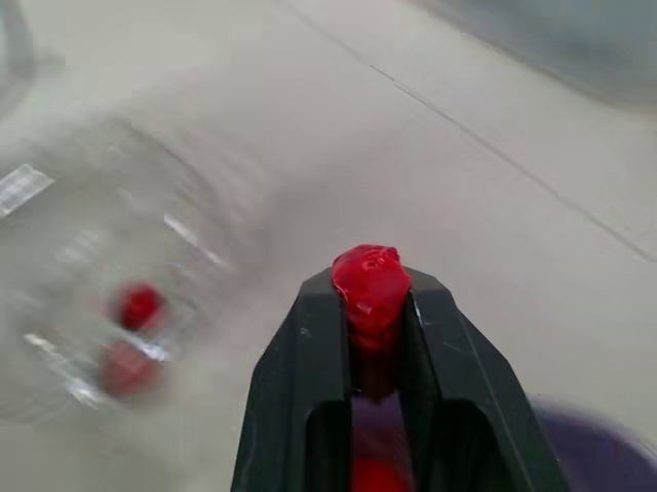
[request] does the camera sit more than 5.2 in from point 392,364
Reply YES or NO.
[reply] NO.
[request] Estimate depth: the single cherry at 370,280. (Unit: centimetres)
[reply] Around 7.4 cm.
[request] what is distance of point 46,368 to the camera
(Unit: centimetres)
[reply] Around 25.7 cm.
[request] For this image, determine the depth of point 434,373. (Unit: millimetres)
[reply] Around 61 mm.
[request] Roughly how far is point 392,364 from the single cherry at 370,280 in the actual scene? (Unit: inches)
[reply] Around 0.7 in.
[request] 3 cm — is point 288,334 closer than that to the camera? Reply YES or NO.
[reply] NO.
